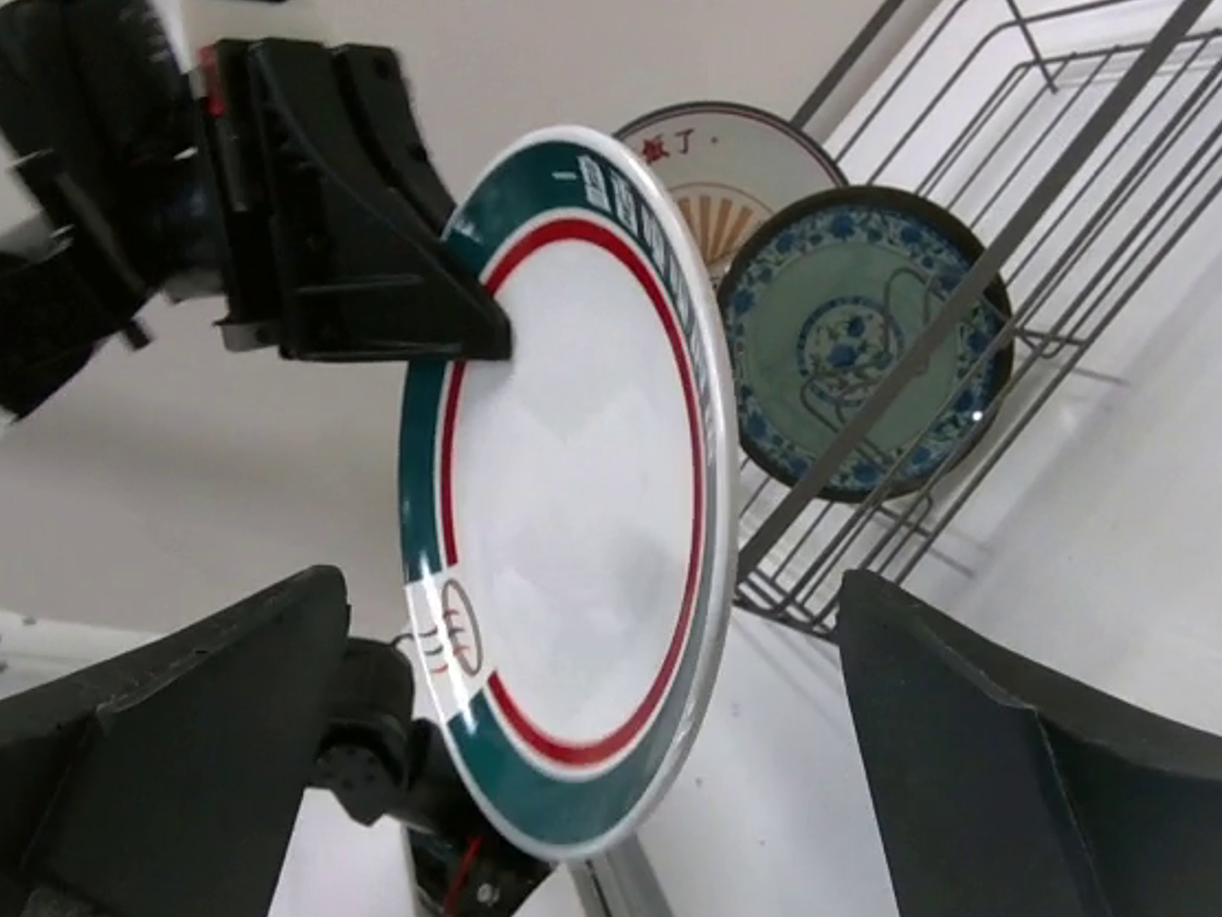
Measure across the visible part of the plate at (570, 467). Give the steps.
Real span ~ 16.7 cm
Opposite edges: (569, 128), (569, 858)
Span in pixels = 858 - 128 = 730 px
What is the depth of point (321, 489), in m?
0.766
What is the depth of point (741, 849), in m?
0.395
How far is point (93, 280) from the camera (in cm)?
32.6
